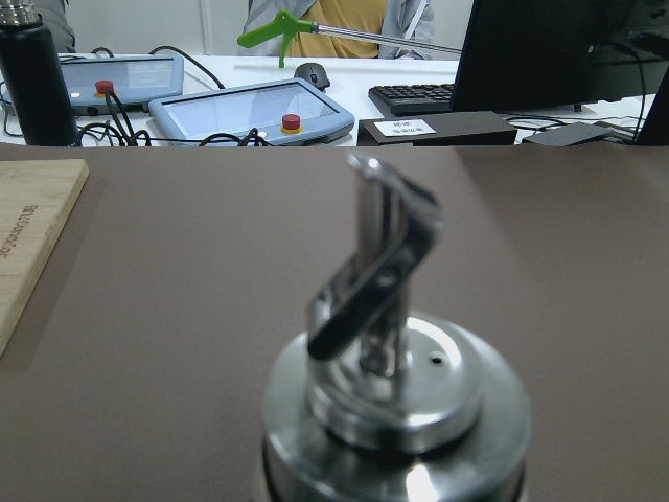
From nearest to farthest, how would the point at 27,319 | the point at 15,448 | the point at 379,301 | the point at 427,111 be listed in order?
the point at 379,301 → the point at 15,448 → the point at 27,319 → the point at 427,111

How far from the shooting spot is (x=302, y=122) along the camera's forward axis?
0.774 meters

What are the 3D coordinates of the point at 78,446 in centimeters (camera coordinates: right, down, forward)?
(-13.9, 10.6, 26.0)

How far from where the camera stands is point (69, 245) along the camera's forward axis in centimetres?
39.4

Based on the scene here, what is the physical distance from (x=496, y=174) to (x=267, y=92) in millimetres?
504

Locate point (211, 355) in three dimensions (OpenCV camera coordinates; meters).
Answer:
(-0.081, 0.069, 0.315)

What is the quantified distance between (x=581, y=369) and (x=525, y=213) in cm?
19.0

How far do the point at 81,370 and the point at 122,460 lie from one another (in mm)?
72

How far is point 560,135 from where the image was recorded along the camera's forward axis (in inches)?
28.95

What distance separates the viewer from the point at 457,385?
0.157 meters

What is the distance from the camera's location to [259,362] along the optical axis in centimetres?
31.2

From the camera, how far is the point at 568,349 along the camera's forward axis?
0.335 m

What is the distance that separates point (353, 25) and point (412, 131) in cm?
79.8

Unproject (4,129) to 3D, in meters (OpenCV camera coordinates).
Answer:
(-0.530, -0.193, 0.770)

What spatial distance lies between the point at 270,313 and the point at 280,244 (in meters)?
0.082

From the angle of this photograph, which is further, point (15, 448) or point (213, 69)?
point (213, 69)

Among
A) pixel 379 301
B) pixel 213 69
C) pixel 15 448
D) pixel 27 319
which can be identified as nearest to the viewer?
pixel 379 301

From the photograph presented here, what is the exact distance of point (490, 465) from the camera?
0.147m

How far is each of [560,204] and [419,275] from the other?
199 mm

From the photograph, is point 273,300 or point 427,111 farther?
point 427,111

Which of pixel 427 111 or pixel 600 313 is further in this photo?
pixel 427 111

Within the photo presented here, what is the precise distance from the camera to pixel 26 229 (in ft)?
1.247

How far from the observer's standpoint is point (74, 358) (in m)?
0.306
